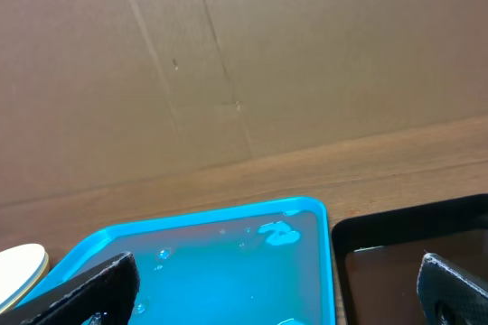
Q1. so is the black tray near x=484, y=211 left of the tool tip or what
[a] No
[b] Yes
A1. a

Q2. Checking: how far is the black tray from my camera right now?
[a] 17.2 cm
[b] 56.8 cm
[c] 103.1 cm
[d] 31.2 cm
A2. d

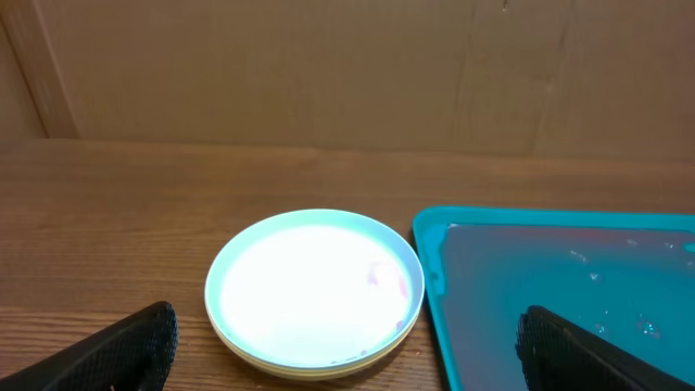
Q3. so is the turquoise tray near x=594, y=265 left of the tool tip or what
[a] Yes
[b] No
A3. b

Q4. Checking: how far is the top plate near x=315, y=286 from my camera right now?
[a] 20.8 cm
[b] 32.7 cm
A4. b

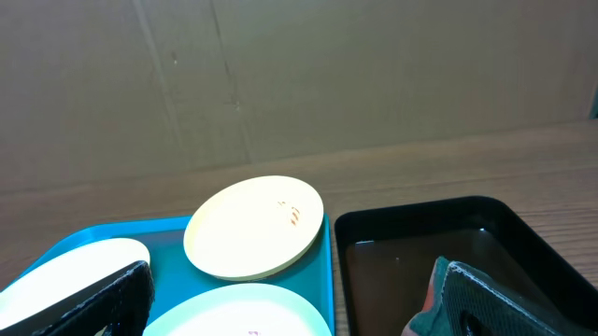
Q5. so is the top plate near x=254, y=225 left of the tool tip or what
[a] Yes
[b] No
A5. a

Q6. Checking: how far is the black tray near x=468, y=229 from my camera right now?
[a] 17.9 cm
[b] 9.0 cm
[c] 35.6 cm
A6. c

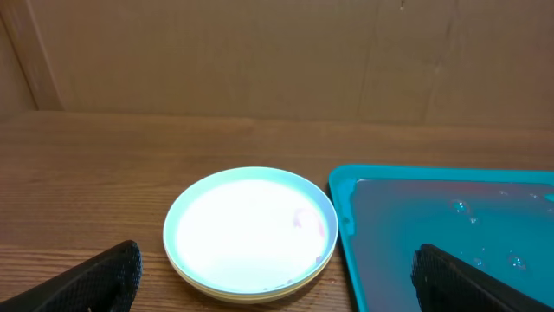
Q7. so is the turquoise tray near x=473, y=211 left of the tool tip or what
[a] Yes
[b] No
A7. b

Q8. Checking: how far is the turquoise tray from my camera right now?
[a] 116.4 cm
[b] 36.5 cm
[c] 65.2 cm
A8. b

